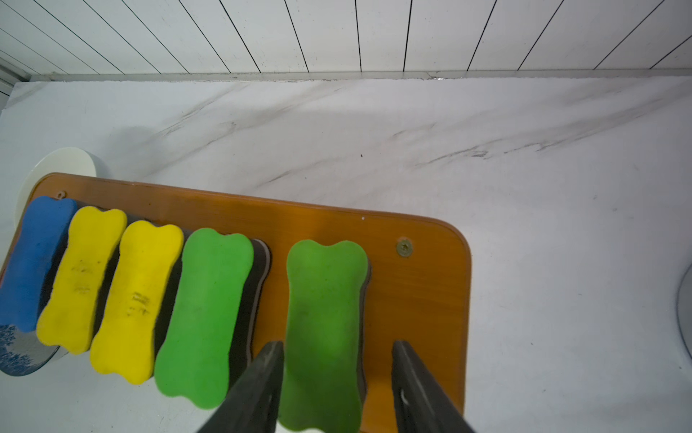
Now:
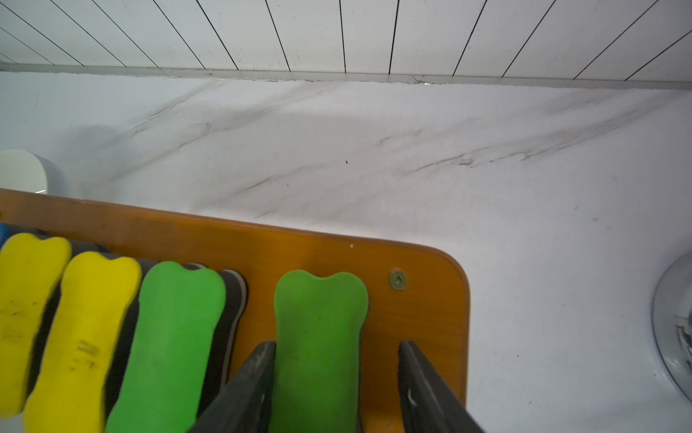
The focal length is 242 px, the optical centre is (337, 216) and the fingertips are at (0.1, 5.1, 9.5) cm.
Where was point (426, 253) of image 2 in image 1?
[432, 224]
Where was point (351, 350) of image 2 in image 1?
[353, 306]
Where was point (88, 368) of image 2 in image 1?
[141, 314]
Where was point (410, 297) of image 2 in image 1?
[415, 263]
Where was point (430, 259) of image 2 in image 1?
[436, 230]
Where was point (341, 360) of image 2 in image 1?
[345, 314]
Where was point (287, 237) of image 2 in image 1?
[305, 212]
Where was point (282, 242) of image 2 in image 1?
[300, 215]
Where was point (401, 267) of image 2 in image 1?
[408, 236]
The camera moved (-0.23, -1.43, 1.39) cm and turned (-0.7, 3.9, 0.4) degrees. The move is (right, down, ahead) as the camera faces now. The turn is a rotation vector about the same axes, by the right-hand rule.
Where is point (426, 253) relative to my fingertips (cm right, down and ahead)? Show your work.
Match in image 1: (432, 224)
Lens distortion: small
With the camera's turn undone = (432, 224) rotated by (0.7, -3.9, -0.4) degrees = (413, 220)
Disparity in y = 220 - 253 = -33 px
Pixels from centre = 220 - 216 = 4 px
Depth = (focal length × move down - pixels from centre × move ahead) / disparity = (242 × (-1.43) - 4 × 1.39) / (-33) = (-346.06 - 5.56) / (-33) = -351.62 / (-33) = 10.7 cm
Right of the camera = (x - centre x) × depth / focal length = (426 - 337) × 10.7 / 242 = 3.9 cm
Down from the camera = (y - centre y) × depth / focal length = (253 - 216) × 10.7 / 242 = 1.6 cm
From the fingertips = (right, down, depth) - fingertips = (3.9, 1.6, 10.7) - (0.1, 5.1, 9.5) = (3.8, -3.5, 1.2) cm
Is that point where the fingertips would close? no
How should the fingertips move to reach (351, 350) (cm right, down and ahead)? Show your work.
Match in image 1: (353, 306)
Lens distortion: small
With the camera's turn undone = (353, 306) rotated by (0.7, -3.9, -0.4) degrees = (337, 302)
Disparity in y = 302 - 350 = -48 px
Pixels from centre = 302 - 216 = 86 px
Depth = (focal length × move down - pixels from centre × move ahead) / disparity = (242 × (-1.43) - 86 × 1.39) / (-48) = (-346.06 - 119.54) / (-48) = -465.6 / (-48) = 9.7 cm
Right of the camera ≈ 0.6 cm
Down from the camera ≈ 5.0 cm
From the fingertips = (right, down, depth) - fingertips = (0.6, 5.0, 9.7) - (0.1, 5.1, 9.5) = (0.5, -0.1, 0.2) cm
Is that point where the fingertips would close? yes
